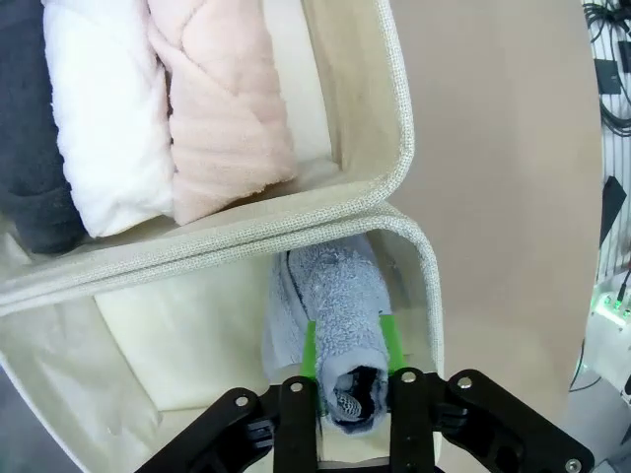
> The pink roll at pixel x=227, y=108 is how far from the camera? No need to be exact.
0.19 m
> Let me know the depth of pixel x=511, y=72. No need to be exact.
0.27 m
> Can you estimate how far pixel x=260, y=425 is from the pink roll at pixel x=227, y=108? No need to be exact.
0.16 m
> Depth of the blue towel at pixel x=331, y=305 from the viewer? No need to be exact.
0.14 m
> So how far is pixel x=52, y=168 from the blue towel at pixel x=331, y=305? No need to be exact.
0.20 m
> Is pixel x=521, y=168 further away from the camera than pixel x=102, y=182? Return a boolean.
True
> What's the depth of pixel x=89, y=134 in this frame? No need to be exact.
0.18 m
